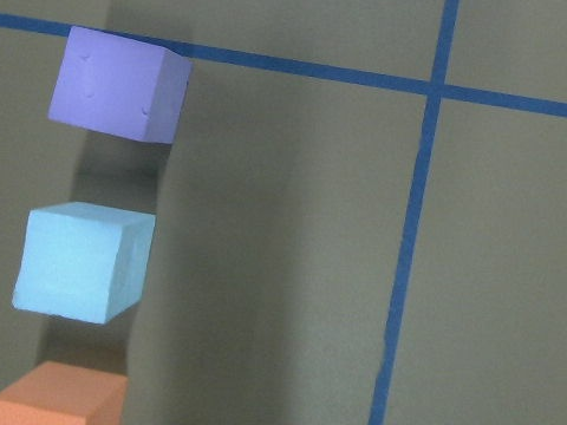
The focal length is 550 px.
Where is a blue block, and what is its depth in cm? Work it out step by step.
Location: (86, 250)
Edge pixels: (24, 250), (145, 272)
Size in the image = sqrt((145 - 24)**2 + (272 - 250)**2) = 123 px
True size ~ 8.0 cm
Depth = focal length * true size / size in the image = 550 * 8.0 / 123 = 35.8 cm
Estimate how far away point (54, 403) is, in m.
0.337
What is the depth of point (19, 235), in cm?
39.1
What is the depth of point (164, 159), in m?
0.389
